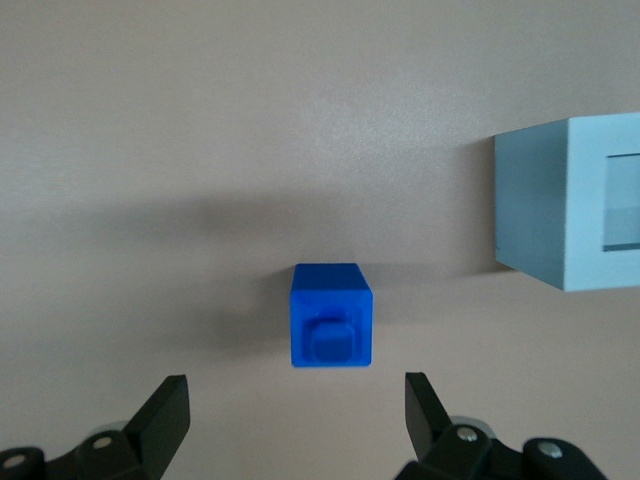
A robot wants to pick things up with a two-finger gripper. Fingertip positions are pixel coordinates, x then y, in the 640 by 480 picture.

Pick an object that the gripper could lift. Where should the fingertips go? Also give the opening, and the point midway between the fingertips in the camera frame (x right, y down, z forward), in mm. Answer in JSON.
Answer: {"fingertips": [[273, 318], [385, 316]], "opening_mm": 67, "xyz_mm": [3, 46, 232]}

